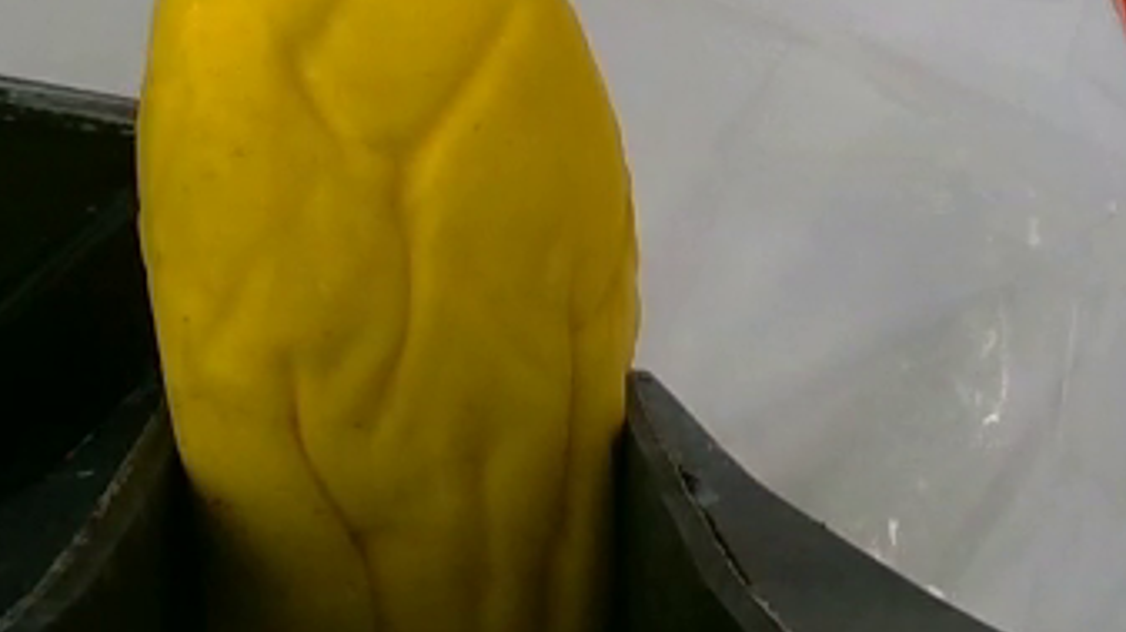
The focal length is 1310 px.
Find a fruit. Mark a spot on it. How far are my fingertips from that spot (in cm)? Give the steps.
Where the fingertips would meet: at (414, 400), depth ≈ 14.9 cm
Fruit: at (392, 259), depth ≈ 10.6 cm
Ahead = object depth − fingertip depth = 10.6 − 14.9 = -4.3 cm
Right of the fingertips ≈ -0.1 cm
Down from the fingertips ≈ -1.7 cm
Total distance = √(ahead² + right² + down²) = √((-4.3)² + (-0.1)² + (-1.7)²) = 4.6 cm
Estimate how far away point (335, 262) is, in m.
0.106
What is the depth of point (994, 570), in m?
0.328
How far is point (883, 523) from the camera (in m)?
0.339
